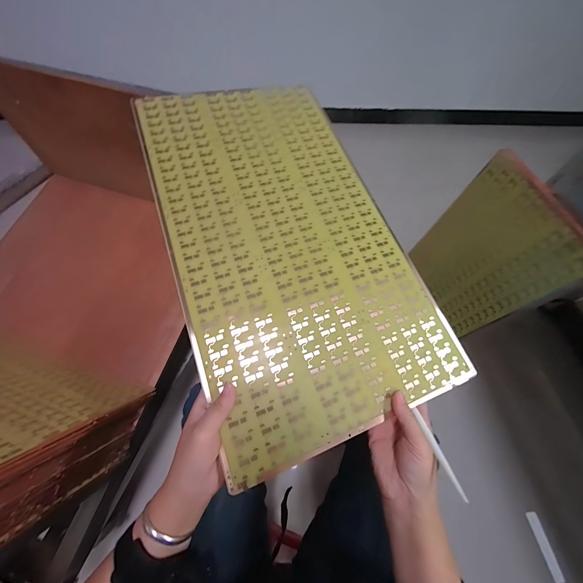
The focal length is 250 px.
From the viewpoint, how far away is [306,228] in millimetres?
372

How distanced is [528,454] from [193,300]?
1121 millimetres

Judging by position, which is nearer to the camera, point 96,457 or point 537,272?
point 96,457

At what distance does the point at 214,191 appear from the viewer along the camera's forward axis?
1.224 feet

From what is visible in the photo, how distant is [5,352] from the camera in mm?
559

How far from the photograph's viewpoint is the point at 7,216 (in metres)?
0.646

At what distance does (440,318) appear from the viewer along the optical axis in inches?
13.68

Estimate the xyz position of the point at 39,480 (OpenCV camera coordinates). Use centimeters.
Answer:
(-33.9, 25.4, 33.1)

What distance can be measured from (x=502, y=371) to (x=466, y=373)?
82.0 centimetres

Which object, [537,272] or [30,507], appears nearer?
[30,507]

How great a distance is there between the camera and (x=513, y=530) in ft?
2.519

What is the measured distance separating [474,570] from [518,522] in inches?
8.46

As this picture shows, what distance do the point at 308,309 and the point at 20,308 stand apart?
0.720 m

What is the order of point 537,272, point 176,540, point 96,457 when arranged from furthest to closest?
point 537,272
point 96,457
point 176,540

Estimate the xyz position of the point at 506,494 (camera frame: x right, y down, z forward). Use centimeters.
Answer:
(70.6, 66.6, 80.7)

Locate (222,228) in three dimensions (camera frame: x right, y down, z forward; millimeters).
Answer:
(-99, -91, 354)

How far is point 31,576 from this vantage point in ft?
1.374

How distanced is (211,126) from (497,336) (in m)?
1.150

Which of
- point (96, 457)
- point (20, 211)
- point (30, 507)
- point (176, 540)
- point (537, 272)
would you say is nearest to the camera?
point (176, 540)

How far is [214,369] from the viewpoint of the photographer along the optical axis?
11.30 inches

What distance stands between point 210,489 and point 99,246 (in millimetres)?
637

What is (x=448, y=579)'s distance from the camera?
233 mm

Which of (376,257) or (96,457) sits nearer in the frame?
(376,257)
